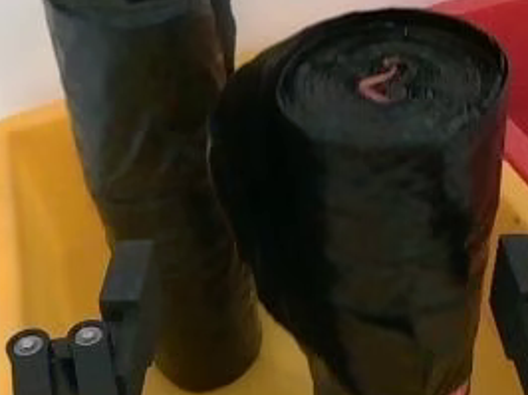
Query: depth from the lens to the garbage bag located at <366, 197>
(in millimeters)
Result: 145mm.
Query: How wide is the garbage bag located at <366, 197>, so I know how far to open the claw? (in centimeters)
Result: 5.7cm wide.
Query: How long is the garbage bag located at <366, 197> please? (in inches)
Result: 3.4in.
